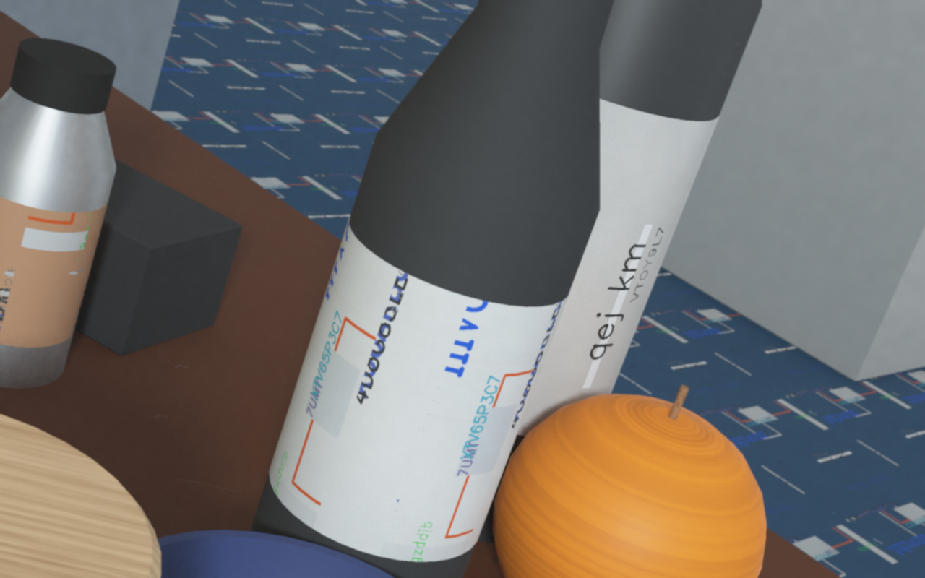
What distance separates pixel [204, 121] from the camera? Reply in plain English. About 3586 mm from the camera.
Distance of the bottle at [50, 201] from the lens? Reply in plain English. It's roughly 513 mm from the lens.
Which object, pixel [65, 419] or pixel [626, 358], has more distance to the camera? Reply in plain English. Pixel [626, 358] is more distant.
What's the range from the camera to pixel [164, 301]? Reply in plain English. That's 589 mm.
